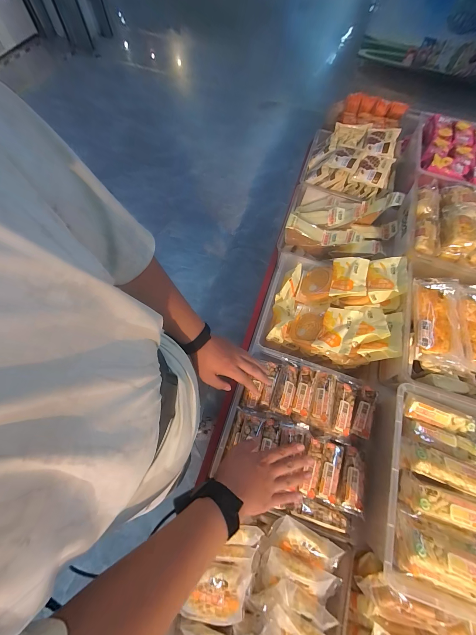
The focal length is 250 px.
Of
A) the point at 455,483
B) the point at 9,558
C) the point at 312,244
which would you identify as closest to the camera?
the point at 9,558

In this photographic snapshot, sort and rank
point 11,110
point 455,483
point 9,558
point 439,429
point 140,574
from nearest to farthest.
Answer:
point 9,558
point 11,110
point 140,574
point 455,483
point 439,429

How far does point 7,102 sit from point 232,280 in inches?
57.07

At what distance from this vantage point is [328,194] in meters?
0.835

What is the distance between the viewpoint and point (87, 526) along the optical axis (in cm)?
22.3

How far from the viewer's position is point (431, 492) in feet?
1.236

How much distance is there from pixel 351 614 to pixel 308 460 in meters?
0.271

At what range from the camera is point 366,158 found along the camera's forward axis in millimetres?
806

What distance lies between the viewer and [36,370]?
0.172 m

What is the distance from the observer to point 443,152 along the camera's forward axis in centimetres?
69.8

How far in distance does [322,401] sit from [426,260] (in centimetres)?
39.9

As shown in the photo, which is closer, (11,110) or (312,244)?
(11,110)

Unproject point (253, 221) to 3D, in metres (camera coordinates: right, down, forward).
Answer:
(0.113, -0.693, 1.818)

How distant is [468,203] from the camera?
61.4 centimetres

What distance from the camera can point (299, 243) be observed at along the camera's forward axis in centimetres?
76.1

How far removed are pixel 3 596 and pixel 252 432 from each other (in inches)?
16.37

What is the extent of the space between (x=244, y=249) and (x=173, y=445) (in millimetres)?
1526

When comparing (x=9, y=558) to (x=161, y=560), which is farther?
(x=161, y=560)

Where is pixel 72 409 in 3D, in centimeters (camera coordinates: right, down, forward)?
(-12.6, 7.0, 19.2)

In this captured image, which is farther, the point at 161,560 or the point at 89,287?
the point at 161,560

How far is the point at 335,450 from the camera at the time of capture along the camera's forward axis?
52.0 centimetres

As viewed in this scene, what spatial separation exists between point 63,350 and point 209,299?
1.379 metres

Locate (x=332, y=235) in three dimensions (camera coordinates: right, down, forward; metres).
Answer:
(0.280, -0.244, 0.746)
